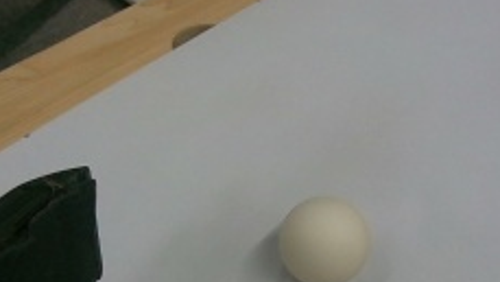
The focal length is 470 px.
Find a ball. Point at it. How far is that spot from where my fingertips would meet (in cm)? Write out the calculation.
Where the fingertips would meet: at (329, 198), depth ≈ 11.2 cm
Ball: at (322, 241), depth ≈ 19.3 cm
Ahead = object depth − fingertip depth = 19.3 − 11.2 = 8.1 cm
Right of the fingertips ≈ 0.5 cm
Down from the fingertips ≈ 2.2 cm
Distance = √(ahead² + right² + down²) = √(8.1² + 0.5² + 2.2²) = 8.4 cm
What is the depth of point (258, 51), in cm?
32.9
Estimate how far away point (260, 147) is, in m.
0.272
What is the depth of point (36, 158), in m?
0.262
